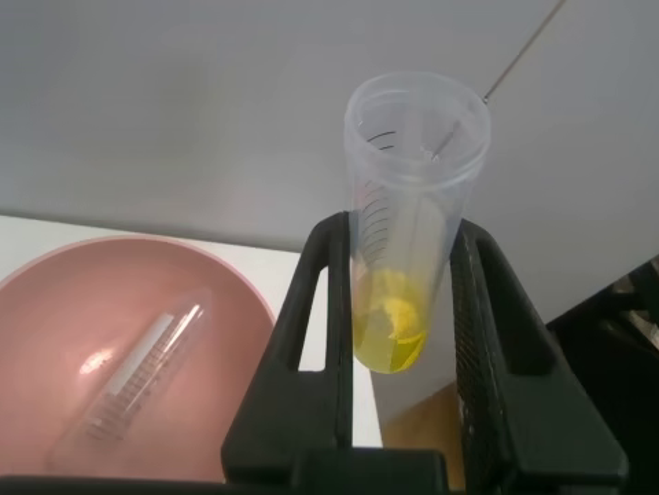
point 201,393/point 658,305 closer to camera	point 201,393
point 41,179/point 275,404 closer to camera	point 275,404
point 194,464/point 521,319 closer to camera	point 521,319
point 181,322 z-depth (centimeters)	27.4
